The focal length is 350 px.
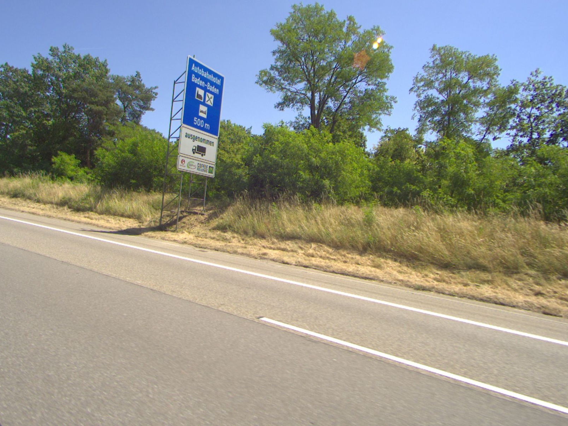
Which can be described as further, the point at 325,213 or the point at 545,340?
the point at 325,213

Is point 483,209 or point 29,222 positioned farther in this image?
point 29,222

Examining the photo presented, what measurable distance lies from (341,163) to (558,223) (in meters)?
9.52

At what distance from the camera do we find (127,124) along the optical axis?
137 ft

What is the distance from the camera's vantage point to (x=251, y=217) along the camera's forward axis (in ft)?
60.5

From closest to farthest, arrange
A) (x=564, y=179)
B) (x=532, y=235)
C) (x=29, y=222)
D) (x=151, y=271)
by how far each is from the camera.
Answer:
(x=151, y=271) → (x=532, y=235) → (x=564, y=179) → (x=29, y=222)

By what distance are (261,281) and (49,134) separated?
154 ft

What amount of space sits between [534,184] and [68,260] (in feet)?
54.7

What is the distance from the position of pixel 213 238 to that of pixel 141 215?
6.90 meters

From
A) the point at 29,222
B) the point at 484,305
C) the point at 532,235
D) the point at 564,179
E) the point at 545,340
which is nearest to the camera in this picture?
the point at 545,340

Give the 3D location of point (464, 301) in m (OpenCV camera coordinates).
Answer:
(5.28, 2.51, 10.47)

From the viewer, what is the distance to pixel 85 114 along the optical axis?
41.4 m

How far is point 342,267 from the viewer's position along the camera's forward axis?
1319 centimetres

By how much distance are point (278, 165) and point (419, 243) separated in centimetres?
1006

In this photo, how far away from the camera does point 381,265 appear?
523 inches

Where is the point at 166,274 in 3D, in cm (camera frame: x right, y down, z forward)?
(-283, 142, 826)

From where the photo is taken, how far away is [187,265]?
1037 centimetres

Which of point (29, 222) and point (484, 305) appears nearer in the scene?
point (484, 305)

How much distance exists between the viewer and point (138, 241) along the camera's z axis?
15.8 metres

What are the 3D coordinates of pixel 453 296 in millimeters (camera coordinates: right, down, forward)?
(5201, 2465, 10971)

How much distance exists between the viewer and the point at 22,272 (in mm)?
6409

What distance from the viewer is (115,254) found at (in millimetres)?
10474

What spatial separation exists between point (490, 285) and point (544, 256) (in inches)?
88.1
